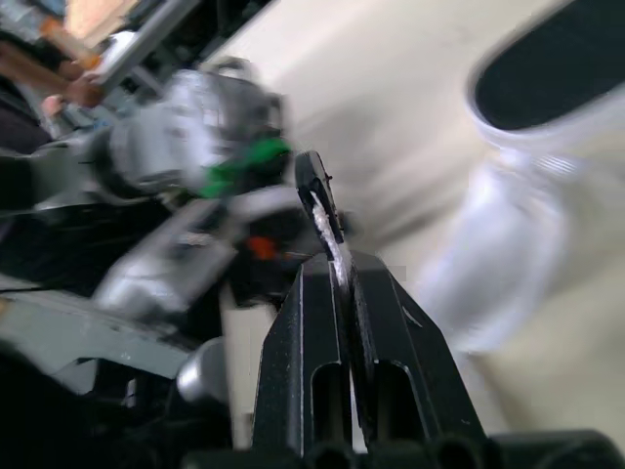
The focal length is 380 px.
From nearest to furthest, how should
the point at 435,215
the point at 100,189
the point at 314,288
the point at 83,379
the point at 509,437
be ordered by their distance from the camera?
the point at 509,437
the point at 314,288
the point at 435,215
the point at 100,189
the point at 83,379

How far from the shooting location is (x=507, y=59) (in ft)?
0.779

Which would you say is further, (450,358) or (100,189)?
(100,189)

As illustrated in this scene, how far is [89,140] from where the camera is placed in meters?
0.315

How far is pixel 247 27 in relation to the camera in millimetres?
574

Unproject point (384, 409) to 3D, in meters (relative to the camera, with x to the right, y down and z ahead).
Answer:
(0.012, 0.030, 0.065)

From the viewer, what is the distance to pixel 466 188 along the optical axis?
238 mm

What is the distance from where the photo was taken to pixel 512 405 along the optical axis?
0.174 m

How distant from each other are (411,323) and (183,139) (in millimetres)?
204

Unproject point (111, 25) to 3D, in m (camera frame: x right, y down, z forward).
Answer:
(-0.594, -0.618, 1.098)

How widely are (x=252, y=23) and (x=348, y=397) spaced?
0.625 m

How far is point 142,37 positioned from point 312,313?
1214 millimetres

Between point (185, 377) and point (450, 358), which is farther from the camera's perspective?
point (185, 377)

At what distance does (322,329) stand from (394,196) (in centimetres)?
21.5

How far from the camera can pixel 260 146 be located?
204 millimetres

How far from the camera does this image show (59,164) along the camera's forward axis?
1.047 ft

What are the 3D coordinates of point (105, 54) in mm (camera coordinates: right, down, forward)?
(-629, -550, 1131)

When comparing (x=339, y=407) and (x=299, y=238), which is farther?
(x=299, y=238)

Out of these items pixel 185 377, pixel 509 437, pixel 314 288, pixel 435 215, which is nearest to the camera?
pixel 509 437

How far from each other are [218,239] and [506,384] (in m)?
0.152

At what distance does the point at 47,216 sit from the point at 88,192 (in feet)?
0.134

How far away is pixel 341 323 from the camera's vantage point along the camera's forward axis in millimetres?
69

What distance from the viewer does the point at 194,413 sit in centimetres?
41.8
